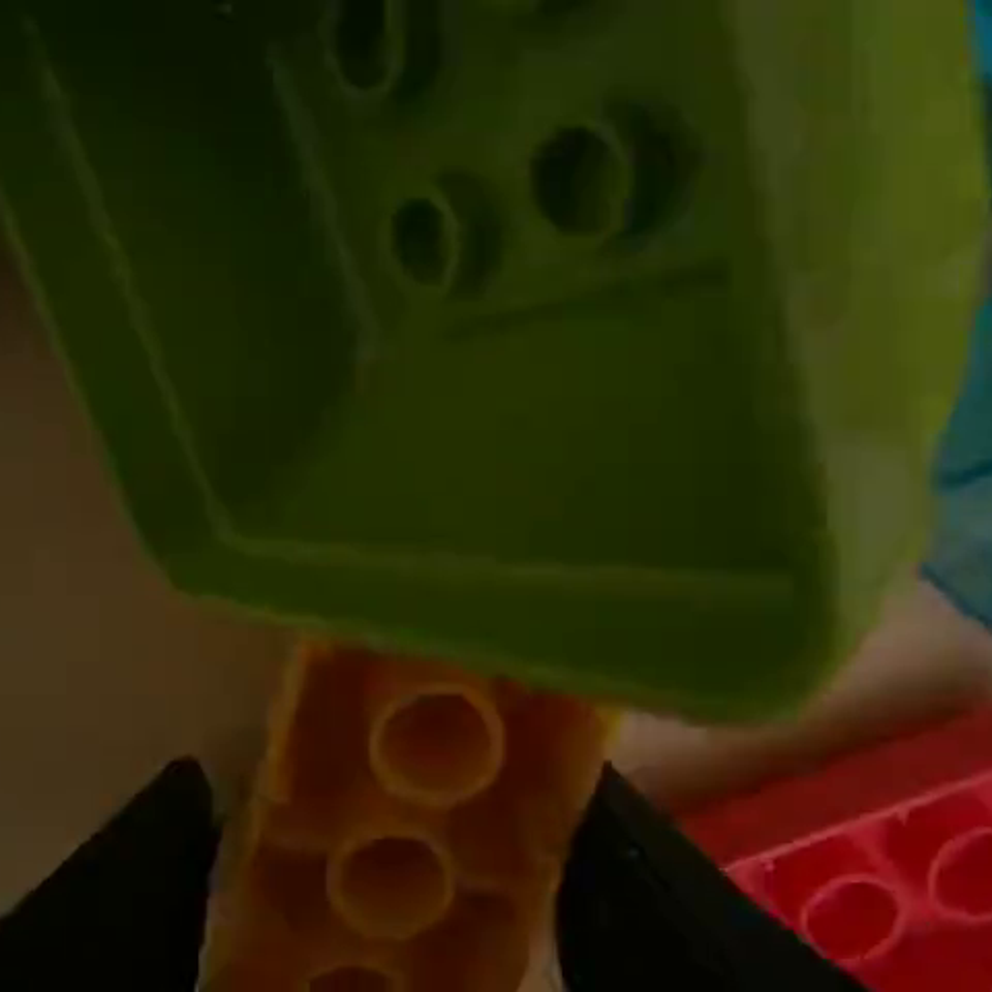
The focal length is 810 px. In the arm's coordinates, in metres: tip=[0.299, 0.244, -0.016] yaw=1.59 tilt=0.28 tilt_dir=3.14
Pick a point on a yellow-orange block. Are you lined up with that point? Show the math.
Yellow-orange block: pixel (414, 827)
Going straight down, the gripper lands at: (385, 796)
Error right in the picture ≈ 0.002 m
Error up in the picture ≈ 0.008 m (as if seen from straight overhead; perspective puts the point's pixel below the landing spot)
Picture right, in the arm's axes = (cos(yaw), sin(yaw)) = (cos(1.59), sin(1.59)) = (-0.019, 1.000)
Picture up, in the arm's axes = (-sin(yaw), cos(yaw)) = (-1.000, -0.019)
Move = error right × picture right + error up × picture up = 0.002 × (-0.019, 1.000) + 0.008 × (-1.000, -0.019) = (-0.008, 0.002) m
New position = tip + move = (0.299, 0.244) + (-0.008, 0.002) = (0.291, 0.246) m
Distance to move = √((-0.008)² + 0.002²) = 0.008 m
Lined up (within 0.02 m)? 0.008 < 0.02, so yes
